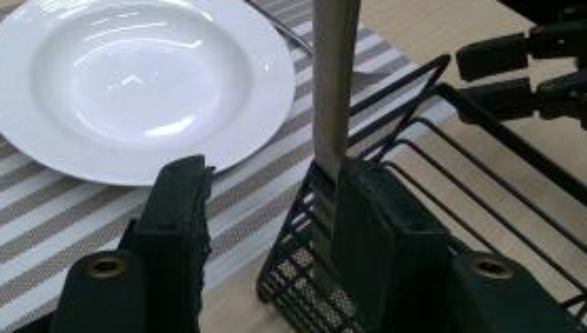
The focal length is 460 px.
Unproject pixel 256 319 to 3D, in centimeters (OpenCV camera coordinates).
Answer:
(-2.1, 8.5, 25.3)

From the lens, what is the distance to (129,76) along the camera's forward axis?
33.1cm

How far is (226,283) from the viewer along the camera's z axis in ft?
0.86

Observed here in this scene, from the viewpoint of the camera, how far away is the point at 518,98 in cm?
27.5

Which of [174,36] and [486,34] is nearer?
[174,36]

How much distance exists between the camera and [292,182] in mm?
316

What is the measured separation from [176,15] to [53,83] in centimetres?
11.3

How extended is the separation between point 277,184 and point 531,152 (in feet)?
0.53

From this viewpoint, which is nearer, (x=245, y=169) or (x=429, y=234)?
(x=429, y=234)

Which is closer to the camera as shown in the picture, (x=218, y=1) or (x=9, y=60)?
(x=9, y=60)

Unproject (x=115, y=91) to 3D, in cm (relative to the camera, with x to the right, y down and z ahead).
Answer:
(-12.9, -5.4, 31.8)

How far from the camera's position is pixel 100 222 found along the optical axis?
0.26m

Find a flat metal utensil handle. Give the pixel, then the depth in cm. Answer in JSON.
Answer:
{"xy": [341, 28], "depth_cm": 11.1}

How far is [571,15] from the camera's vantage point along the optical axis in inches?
12.25

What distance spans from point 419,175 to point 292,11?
0.20 metres

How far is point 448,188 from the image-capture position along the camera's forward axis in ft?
1.13

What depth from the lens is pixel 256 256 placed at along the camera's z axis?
10.88 inches

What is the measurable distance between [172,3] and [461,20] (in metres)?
0.29
